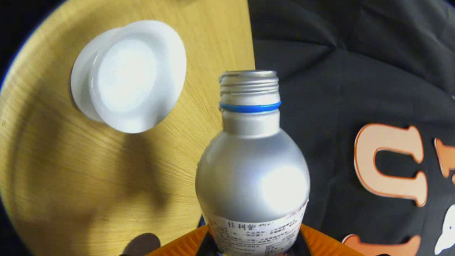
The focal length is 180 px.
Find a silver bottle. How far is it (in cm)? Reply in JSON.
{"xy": [252, 177], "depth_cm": 7.2}
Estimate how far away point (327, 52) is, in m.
0.471
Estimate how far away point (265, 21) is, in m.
0.503
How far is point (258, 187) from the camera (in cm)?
7.2
